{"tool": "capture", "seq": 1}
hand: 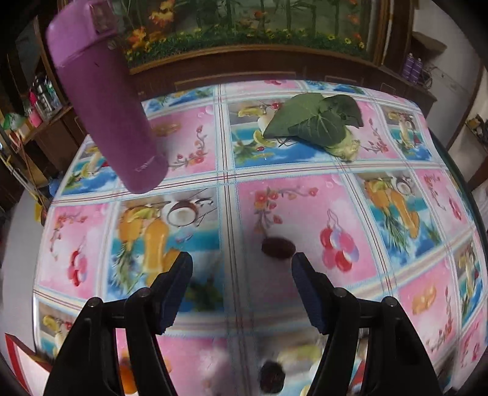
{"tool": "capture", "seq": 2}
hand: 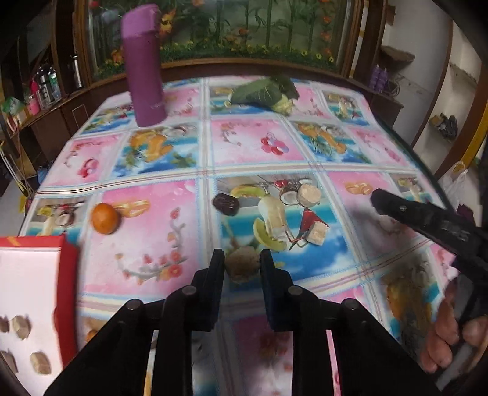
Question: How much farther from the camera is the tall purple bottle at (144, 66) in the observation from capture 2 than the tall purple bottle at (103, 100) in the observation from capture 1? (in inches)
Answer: 3.9 inches

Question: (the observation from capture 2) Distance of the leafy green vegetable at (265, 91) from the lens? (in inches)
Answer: About 12.3 inches

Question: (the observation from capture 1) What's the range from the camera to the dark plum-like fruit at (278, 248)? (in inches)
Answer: About 6.3 inches

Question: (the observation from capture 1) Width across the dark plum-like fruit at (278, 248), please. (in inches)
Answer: About 0.8 inches

